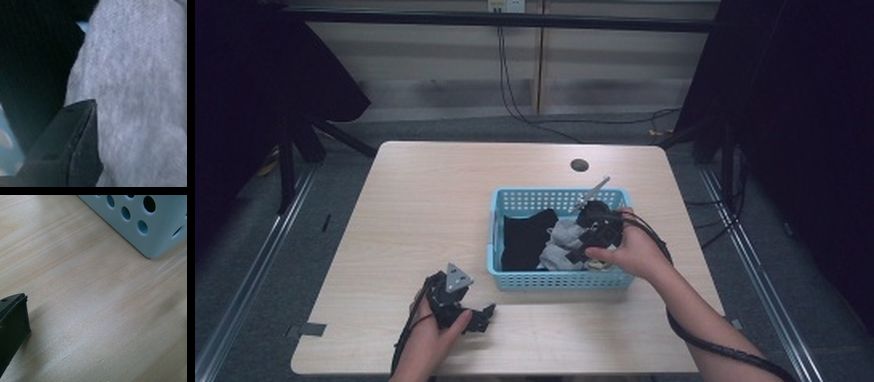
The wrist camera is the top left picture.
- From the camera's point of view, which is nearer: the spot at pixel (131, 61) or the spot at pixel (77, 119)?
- the spot at pixel (77, 119)
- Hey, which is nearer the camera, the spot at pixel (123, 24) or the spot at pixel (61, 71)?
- the spot at pixel (123, 24)
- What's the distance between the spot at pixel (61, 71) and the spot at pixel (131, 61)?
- 4.6 cm
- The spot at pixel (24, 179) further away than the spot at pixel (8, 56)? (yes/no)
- no
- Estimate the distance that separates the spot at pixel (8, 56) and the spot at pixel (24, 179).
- 9.8 cm
